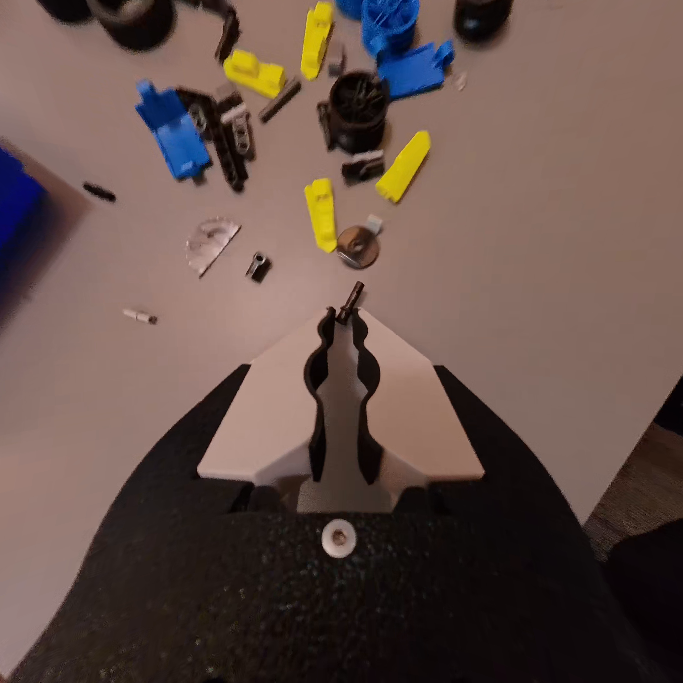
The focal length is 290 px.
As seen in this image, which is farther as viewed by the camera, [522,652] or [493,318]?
[493,318]

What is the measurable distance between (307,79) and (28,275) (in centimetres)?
20.1

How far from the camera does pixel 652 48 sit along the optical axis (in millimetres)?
162

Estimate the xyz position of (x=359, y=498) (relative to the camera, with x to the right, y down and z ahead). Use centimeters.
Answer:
(1.0, 8.6, 15.7)

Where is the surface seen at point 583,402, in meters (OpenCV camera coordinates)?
(0.130, 0.033, 0.154)

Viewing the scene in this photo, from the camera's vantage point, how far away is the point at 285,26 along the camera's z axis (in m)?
0.171

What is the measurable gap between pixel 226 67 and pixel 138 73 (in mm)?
55

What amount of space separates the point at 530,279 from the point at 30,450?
300mm

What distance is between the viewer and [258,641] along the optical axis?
1.55 inches

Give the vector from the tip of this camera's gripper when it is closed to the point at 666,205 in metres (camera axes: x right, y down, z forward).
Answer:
(0.179, -0.061, 0.005)

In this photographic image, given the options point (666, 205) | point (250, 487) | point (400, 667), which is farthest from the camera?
point (666, 205)

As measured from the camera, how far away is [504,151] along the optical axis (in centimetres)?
16.3

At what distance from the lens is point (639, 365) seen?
154 mm

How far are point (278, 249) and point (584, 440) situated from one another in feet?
0.648

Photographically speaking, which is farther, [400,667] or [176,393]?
[176,393]

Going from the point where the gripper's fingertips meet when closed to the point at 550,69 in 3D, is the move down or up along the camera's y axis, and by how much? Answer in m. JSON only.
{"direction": "up", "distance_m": 0.141}

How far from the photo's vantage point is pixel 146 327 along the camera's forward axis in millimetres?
166

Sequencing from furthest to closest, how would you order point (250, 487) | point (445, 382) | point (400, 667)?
point (445, 382) → point (250, 487) → point (400, 667)

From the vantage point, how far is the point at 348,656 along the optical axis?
0.126ft

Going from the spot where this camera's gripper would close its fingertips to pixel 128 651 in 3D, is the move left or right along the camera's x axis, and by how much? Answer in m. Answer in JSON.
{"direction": "left", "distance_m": 0.029}

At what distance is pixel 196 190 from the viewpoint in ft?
0.554

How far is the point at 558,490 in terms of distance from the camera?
6.2 cm

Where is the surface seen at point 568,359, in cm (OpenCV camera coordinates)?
(12.4, 1.0, 15.6)

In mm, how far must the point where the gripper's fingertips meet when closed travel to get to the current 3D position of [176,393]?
105

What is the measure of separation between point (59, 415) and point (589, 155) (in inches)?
13.23

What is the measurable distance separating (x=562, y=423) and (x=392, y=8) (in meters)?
0.240

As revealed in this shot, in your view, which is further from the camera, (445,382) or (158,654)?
(445,382)
